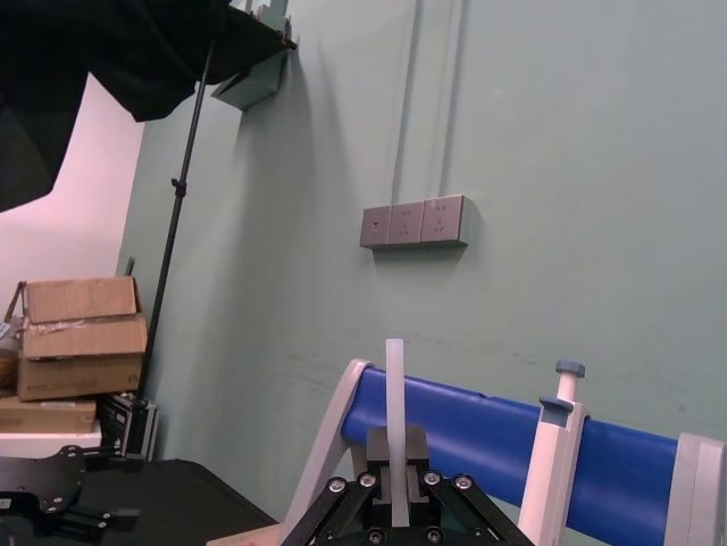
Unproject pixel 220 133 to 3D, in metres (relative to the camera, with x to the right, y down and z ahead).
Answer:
(-0.583, -0.580, 1.765)

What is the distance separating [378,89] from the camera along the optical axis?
1108mm

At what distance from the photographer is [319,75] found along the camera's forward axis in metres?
1.316

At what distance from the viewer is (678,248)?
23.63 inches

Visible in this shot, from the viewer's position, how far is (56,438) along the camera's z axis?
149.6 centimetres

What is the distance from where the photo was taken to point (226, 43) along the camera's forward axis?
1.256m

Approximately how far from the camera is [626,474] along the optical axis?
266 mm

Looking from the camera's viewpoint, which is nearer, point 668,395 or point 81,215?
point 668,395

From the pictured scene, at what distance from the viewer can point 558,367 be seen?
0.297 metres

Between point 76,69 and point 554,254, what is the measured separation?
127.8 centimetres

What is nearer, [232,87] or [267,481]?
[267,481]

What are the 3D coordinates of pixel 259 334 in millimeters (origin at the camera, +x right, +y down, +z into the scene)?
(-318, 160, 1312)

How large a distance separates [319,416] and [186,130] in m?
1.597

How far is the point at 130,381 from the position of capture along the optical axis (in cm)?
177.9

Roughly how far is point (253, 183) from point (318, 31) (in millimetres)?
515

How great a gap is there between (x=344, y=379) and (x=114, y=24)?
3.624 ft

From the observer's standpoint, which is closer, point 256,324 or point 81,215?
point 256,324
